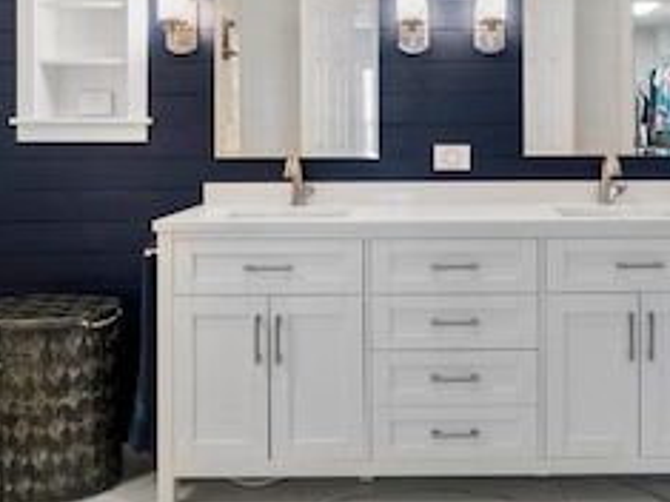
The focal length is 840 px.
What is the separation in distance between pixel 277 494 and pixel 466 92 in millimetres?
1466

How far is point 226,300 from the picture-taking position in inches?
104

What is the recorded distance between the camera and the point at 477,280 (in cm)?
254

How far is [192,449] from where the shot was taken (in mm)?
2704

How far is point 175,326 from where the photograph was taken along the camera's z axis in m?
2.66

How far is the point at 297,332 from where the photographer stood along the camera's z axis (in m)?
2.62

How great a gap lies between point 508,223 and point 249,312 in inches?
32.2

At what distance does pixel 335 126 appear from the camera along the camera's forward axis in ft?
9.92

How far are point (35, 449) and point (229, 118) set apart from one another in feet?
3.94

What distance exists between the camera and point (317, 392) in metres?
2.64

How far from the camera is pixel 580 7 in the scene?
286cm

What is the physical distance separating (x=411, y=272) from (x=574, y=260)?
0.49 m

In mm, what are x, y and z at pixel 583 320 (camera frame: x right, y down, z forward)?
(755, 205, 2523)

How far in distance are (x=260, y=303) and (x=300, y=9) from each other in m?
1.08

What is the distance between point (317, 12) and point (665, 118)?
1315 millimetres

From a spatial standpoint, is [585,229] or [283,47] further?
[283,47]

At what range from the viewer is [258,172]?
3.10 metres

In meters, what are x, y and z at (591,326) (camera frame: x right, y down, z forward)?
(0.78, 0.22, 2.52)

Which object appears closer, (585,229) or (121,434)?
(585,229)

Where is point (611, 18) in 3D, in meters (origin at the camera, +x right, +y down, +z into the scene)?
(1.00, -0.83, 2.85)
